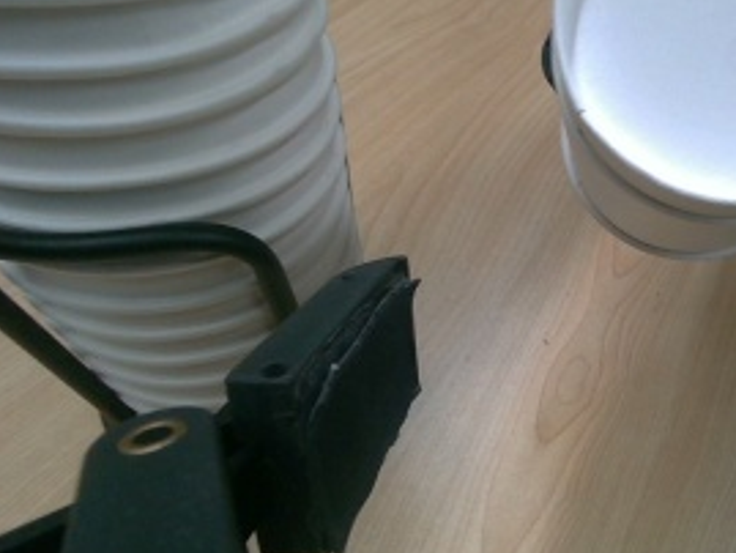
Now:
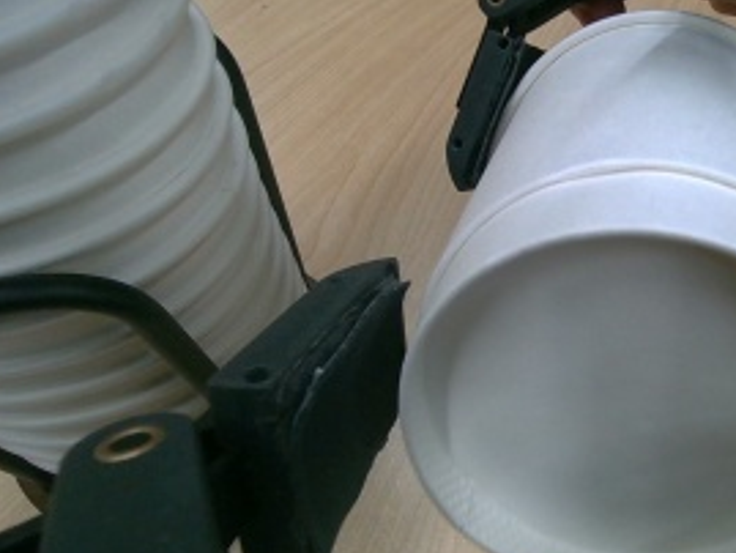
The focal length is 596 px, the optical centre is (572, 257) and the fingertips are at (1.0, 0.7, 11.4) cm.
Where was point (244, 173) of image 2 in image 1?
[338, 167]
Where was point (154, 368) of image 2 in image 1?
[263, 317]
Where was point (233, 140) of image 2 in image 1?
[336, 141]
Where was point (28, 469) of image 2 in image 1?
[118, 408]
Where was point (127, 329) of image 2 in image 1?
[251, 278]
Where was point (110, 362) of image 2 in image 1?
[229, 309]
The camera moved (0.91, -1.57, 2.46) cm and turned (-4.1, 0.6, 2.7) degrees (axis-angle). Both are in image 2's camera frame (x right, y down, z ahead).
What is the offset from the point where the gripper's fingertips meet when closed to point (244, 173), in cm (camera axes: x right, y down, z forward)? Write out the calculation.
Match in image 1: (338, 167)
Lens distortion: small
Corrected for the turn = (338, 167) rotated by (4.1, -0.6, -2.7) degrees = (323, 134)
Parallax in x = 323 - 244 = 79 px
Pixels from centre = 323 - 572 = -249 px
Depth = (focal length * move right - pixels from centre * move ahead) / parallax = (596 * 0.91 - (-249) * 2.46) / 79 = (542.36 - (-612.54)) / 79 = 1154.9 / 79 = 14.6 cm
Right of the camera = (x - centre x) * depth / focal length = (244 - 572) * 14.6 / 596 = -8.0 cm
Down from the camera = (y - centre y) * depth / focal length = (173 - 257) * 14.6 / 596 = -2.1 cm
From the fingertips = (right, down, depth) - fingertips = (-8.0, -2.1, 14.6) - (1.0, 0.7, 11.4) = (-9.0, -2.8, 3.2) cm
Between the fingers? no
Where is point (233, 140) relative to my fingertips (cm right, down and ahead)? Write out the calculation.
Match in image 1: (336, 141)
Lens distortion: small
Corrected for the turn = (336, 141) rotated by (4.1, -0.6, -2.7) degrees = (319, 107)
Parallax in x = 319 - 233 = 86 px
Pixels from centre = 319 - 572 = -253 px
Depth = (focal length * move right - pixels from centre * move ahead) / parallax = (596 * 0.91 - (-253) * 2.46) / 86 = (542.36 - (-622.38)) / 86 = 1164.74 / 86 = 13.5 cm
Right of the camera = (x - centre x) * depth / focal length = (233 - 572) * 13.5 / 596 = -7.7 cm
Down from the camera = (y - centre y) * depth / focal length = (140 - 257) * 13.5 / 596 = -2.7 cm
From the fingertips = (right, down, depth) - fingertips = (-7.7, -2.7, 13.5) - (1.0, 0.7, 11.4) = (-8.7, -3.4, 2.1) cm
Between the fingers? no
